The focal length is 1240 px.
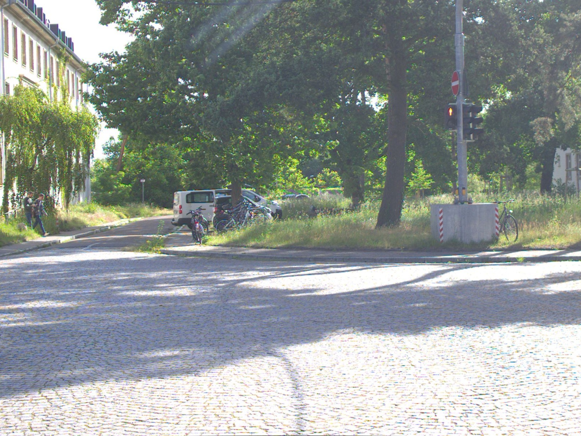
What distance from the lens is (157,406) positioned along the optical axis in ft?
28.9

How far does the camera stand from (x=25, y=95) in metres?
58.6

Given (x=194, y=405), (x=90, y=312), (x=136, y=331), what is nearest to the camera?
(x=194, y=405)

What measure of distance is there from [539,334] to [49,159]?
1923 inches

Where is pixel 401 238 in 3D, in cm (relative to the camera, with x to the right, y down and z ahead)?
(273, 50, 3067)

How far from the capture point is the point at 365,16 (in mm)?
33633

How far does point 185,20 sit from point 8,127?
9930 mm

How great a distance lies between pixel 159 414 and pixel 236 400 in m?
0.75

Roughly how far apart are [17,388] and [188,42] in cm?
3780

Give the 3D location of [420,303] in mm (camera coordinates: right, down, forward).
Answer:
(1738, 1133, 16661)

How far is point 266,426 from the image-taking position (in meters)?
8.02

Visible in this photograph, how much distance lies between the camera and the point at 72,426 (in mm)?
8130

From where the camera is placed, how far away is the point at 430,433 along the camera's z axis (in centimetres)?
787

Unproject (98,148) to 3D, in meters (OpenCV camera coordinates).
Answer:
(-9.33, -3.36, 60.52)

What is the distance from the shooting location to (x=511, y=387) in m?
9.51

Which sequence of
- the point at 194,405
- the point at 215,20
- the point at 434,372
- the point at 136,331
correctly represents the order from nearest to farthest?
1. the point at 194,405
2. the point at 434,372
3. the point at 136,331
4. the point at 215,20

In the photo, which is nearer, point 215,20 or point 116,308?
point 116,308

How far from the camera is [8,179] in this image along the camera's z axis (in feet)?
204

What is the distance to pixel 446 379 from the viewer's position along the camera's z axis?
9.93 m

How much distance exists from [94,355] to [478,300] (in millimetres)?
6867

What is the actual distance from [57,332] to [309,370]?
4463 mm

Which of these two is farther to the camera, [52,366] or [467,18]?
[467,18]

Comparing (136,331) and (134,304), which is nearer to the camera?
(136,331)
